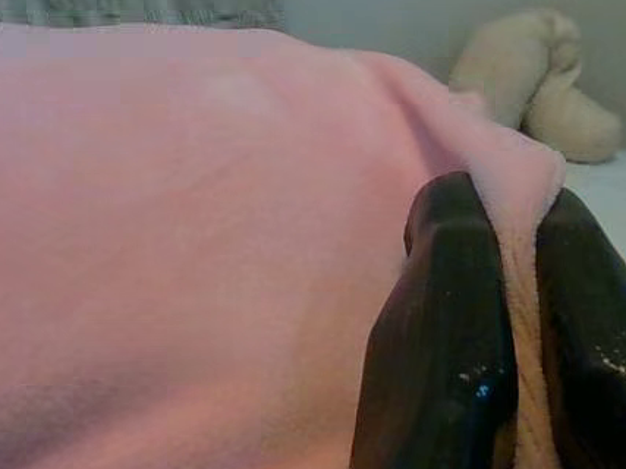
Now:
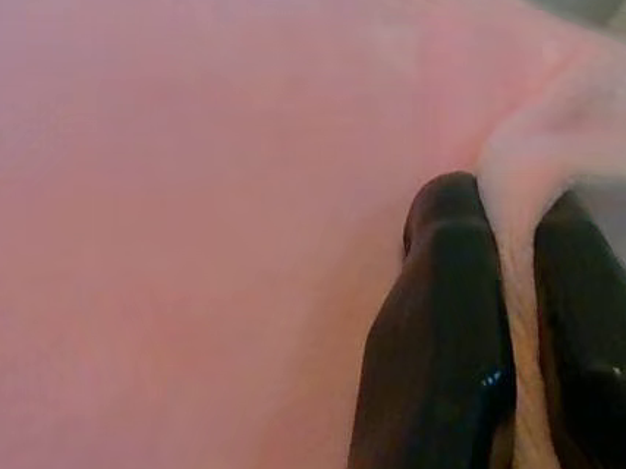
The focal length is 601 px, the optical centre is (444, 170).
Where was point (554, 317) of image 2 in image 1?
on the gripper
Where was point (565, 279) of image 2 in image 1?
on the gripper
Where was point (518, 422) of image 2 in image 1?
on the gripper
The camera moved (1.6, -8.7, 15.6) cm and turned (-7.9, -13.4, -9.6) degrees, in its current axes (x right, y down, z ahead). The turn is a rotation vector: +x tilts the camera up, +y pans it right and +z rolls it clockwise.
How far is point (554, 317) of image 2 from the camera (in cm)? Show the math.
Same point in image 1: it moves with the camera, so can't triangulate
Depth by eye ≈ 6.2 cm
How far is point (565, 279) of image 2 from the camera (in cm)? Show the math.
Same point in image 1: it moves with the camera, so can't triangulate
Depth by eye ≈ 6.5 cm
